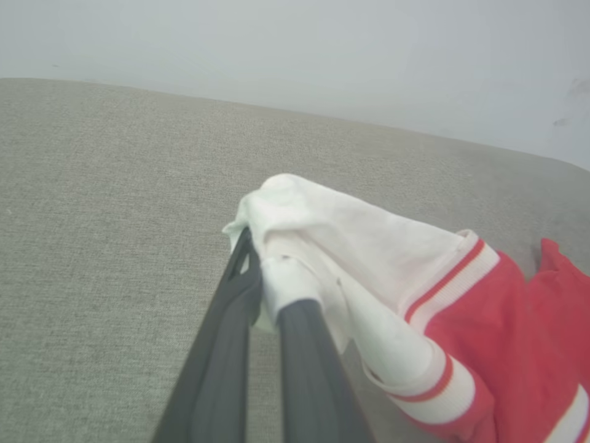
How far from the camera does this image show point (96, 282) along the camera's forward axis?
0.188m

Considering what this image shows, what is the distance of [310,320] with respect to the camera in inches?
2.65

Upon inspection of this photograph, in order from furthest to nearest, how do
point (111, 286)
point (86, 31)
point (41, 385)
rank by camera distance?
point (86, 31)
point (111, 286)
point (41, 385)

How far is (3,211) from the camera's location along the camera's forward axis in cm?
20.5

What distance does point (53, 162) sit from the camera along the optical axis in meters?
0.249

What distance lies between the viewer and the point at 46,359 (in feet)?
0.504

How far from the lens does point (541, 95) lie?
26.61 inches

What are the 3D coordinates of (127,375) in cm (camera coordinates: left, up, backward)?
(9.2, -8.4, -16.0)

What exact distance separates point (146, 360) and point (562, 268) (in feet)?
1.204

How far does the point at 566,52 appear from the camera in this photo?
0.612 meters

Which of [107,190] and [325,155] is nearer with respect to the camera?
[107,190]

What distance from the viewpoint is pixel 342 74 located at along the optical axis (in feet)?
1.969

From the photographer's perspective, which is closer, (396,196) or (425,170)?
(396,196)

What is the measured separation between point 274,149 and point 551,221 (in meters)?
0.343

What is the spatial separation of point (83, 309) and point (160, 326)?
0.158 ft

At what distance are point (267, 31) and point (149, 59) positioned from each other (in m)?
0.230

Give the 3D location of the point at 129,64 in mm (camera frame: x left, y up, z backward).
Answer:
(321, 306, -549)

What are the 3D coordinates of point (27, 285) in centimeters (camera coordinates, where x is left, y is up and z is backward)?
(16.6, -4.0, -17.5)

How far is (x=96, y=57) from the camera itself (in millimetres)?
535

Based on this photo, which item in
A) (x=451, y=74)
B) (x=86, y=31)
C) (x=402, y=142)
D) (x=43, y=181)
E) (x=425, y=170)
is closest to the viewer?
(x=43, y=181)

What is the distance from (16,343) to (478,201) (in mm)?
431

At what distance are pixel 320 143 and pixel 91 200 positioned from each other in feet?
0.843

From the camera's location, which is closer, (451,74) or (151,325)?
(151,325)
